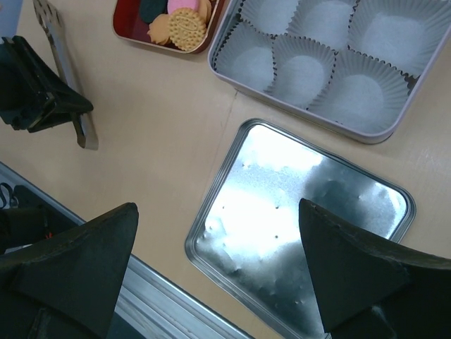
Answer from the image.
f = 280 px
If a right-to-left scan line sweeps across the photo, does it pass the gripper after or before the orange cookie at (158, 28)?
before

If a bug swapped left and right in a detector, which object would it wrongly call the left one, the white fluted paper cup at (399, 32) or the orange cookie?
the white fluted paper cup

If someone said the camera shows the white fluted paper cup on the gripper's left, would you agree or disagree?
disagree

